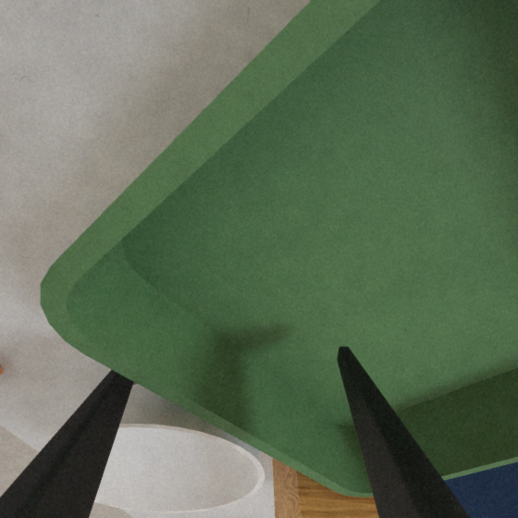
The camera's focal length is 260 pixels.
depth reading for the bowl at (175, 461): 16.9 cm
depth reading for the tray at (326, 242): 9.8 cm
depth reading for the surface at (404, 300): 11.4 cm
